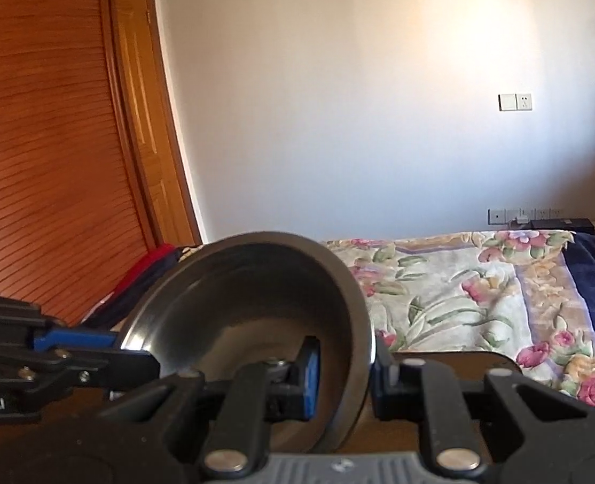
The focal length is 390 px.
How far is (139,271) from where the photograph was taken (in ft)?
4.30

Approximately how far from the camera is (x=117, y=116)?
126.0 centimetres

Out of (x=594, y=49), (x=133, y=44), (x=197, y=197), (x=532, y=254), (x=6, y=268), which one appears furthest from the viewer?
(x=197, y=197)

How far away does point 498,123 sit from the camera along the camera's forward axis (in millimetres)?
1685

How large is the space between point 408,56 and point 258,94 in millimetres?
826

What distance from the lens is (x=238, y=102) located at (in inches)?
84.25

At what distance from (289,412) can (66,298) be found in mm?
1204

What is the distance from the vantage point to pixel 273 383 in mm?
100

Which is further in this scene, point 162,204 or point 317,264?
point 162,204

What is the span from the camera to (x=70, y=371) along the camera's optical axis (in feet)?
0.45

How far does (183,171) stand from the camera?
2385 millimetres

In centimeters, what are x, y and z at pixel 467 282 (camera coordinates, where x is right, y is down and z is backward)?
(46.1, 10.9, -100.7)

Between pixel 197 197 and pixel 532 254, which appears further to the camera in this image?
pixel 197 197

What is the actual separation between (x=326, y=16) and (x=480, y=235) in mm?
1345

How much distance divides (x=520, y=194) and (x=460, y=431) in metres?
2.04

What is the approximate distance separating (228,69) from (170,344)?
218.2 cm

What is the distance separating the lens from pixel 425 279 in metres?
1.09

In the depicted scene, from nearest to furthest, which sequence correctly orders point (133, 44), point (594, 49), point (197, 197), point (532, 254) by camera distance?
point (532, 254) → point (594, 49) → point (133, 44) → point (197, 197)

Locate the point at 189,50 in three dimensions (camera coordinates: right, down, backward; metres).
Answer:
(-0.673, -1.135, -2.117)

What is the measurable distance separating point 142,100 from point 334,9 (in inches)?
45.60

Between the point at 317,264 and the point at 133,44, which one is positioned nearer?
the point at 317,264

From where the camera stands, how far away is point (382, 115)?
1.89 meters

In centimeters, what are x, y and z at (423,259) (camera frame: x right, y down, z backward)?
(39.6, 5.3, -120.3)
